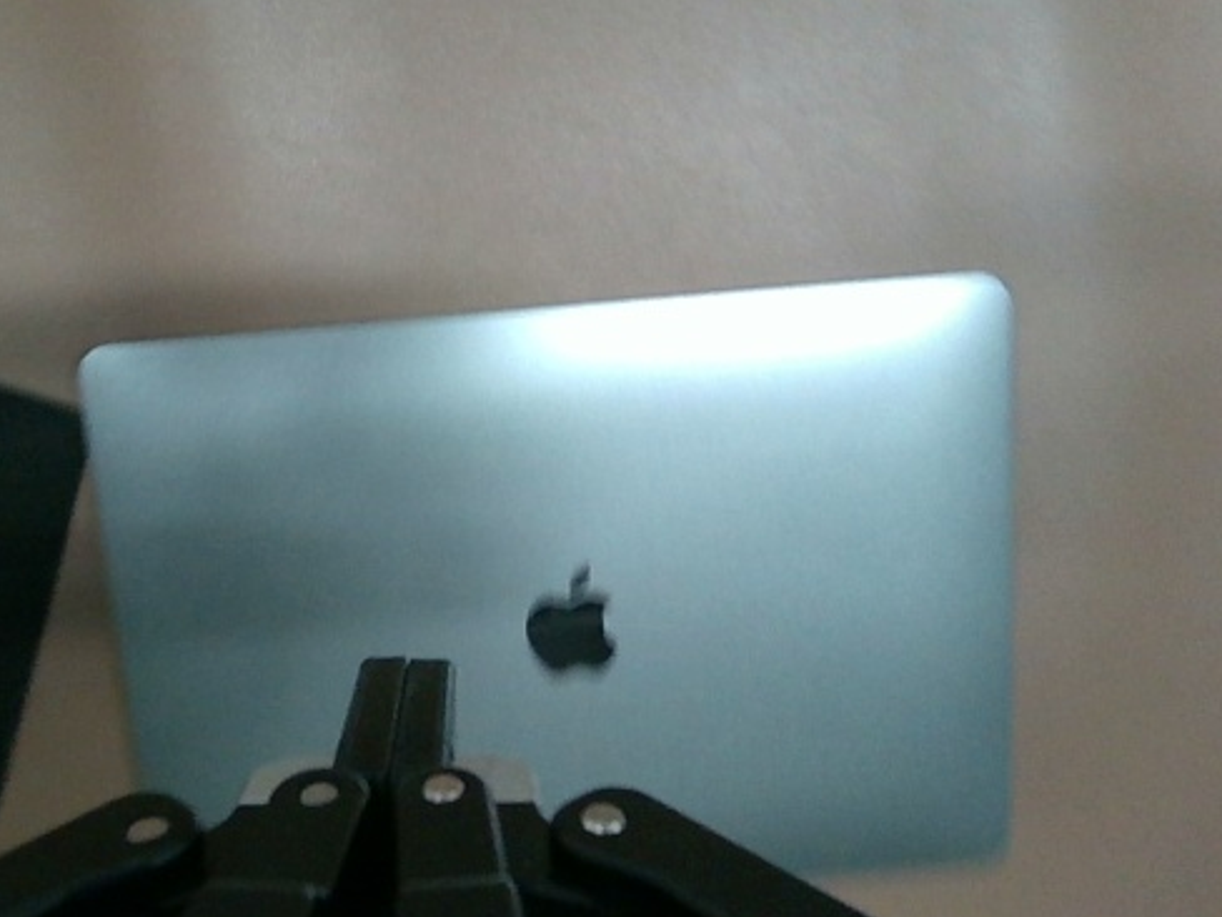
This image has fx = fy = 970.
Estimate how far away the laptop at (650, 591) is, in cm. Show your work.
Physical span ≈ 30.2 cm
Opposite edges: (121, 634), (1009, 562)
Span in the image = √((1009 − 121)² + (634 − 562)²) = 891 px
Depth = focal length × physical span ÷ span in the image = 970 × 30.2 ÷ 891 = 32.9 cm
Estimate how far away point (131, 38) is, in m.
0.306
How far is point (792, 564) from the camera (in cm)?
32.7
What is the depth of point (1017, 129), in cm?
31.3
